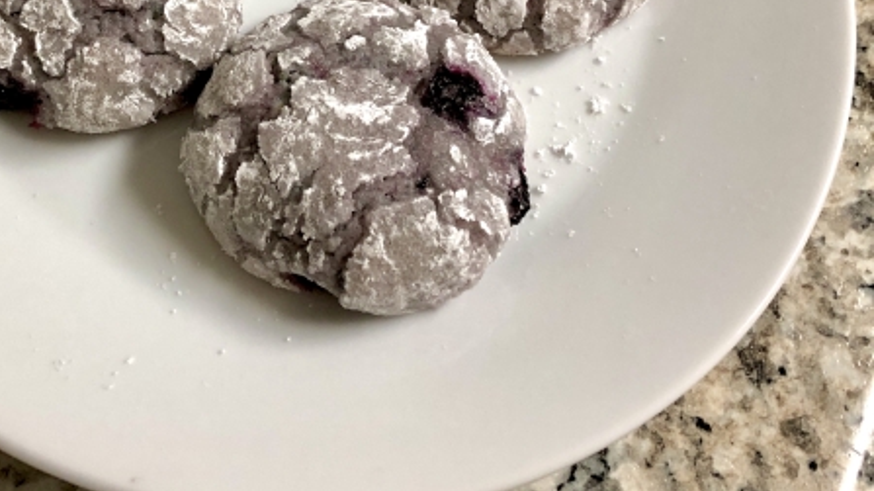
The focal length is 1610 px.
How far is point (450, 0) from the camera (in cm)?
30.3
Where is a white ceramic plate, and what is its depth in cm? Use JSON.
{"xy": [114, 216], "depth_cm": 29.5}
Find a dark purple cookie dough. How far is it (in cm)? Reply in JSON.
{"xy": [358, 153], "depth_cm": 28.0}
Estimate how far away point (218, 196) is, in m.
0.285
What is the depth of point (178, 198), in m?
0.297
